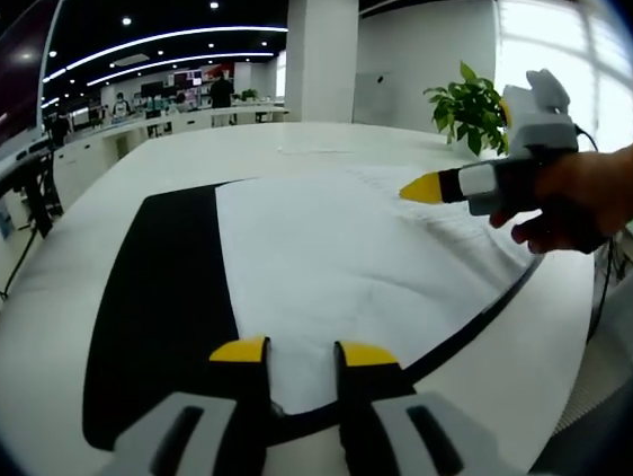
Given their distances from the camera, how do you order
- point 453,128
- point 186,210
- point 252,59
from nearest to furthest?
point 186,210, point 453,128, point 252,59

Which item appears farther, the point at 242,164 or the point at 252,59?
the point at 252,59

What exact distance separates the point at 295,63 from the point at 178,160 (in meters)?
2.751

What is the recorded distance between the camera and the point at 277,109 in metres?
2.247

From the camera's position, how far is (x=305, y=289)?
15.8cm

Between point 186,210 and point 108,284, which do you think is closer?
point 108,284

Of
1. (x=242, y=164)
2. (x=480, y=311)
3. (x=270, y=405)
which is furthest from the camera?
(x=242, y=164)

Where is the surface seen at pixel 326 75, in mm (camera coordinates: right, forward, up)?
(143, 2375, 1958)

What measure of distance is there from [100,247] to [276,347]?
0.220 meters

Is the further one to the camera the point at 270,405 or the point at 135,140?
the point at 135,140

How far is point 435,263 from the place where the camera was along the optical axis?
0.592 feet

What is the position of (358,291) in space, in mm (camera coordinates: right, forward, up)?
(29, 158, -36)

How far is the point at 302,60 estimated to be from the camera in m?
2.202

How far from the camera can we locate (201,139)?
64.5 centimetres

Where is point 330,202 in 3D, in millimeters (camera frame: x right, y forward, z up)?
(16, 270, 41)

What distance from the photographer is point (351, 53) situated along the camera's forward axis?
7.597 ft

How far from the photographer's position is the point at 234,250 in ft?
0.625

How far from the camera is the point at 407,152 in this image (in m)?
0.602

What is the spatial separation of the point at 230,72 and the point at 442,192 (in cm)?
733.8

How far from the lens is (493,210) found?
0.159m

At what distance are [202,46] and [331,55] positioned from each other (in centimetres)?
466.6

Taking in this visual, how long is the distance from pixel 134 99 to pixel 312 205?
6366mm

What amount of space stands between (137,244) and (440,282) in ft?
0.898
